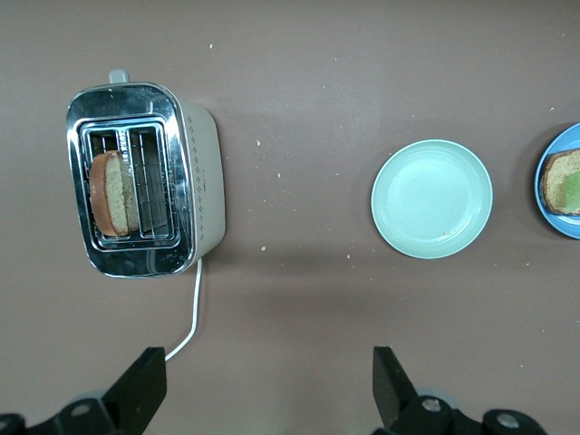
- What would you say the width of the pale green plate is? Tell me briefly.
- About 8 inches across.
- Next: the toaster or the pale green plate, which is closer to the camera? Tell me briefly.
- the toaster
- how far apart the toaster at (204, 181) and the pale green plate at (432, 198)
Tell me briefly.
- approx 15 inches
